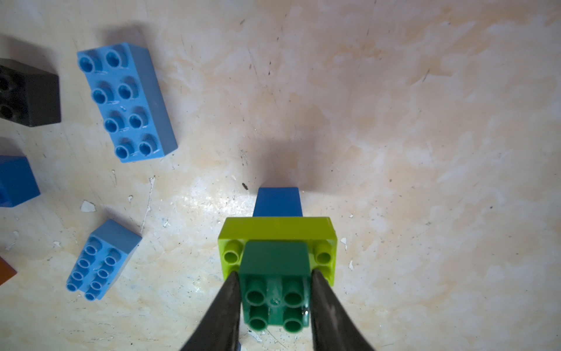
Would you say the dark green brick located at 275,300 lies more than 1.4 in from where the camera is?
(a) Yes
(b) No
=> (a)
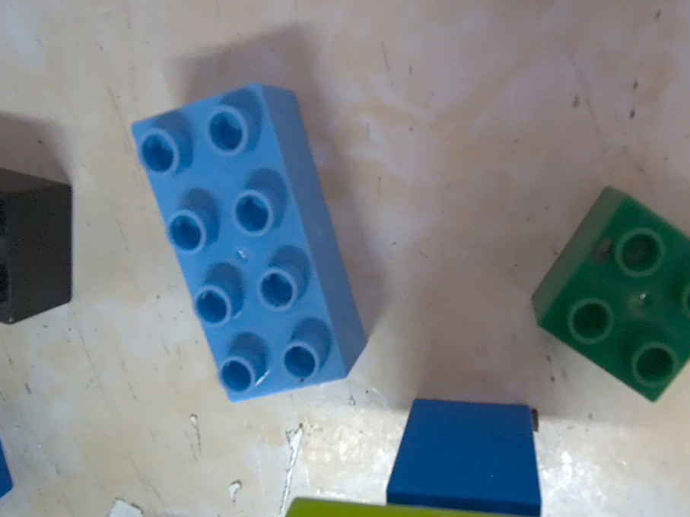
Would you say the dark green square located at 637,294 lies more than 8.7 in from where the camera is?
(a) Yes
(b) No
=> (b)
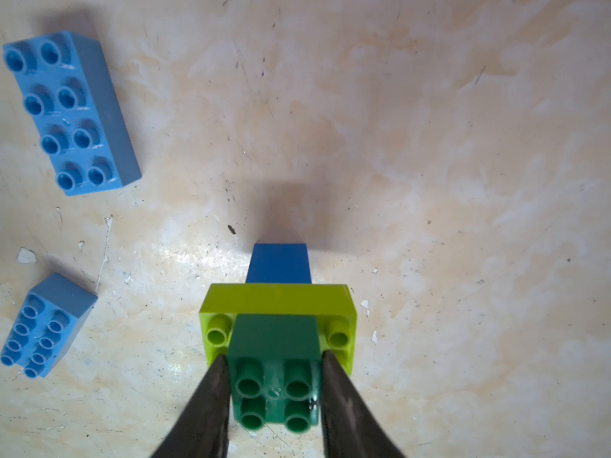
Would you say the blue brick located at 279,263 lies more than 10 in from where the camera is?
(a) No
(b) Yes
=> (a)
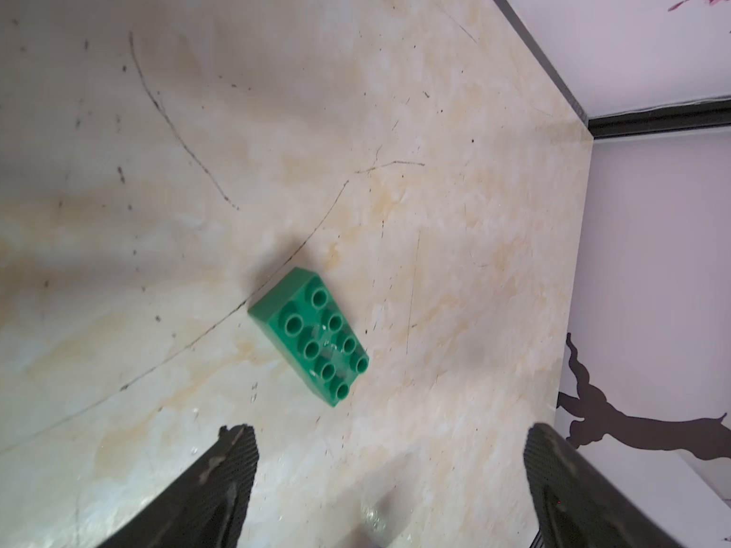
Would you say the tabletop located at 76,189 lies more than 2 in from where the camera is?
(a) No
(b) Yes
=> (b)
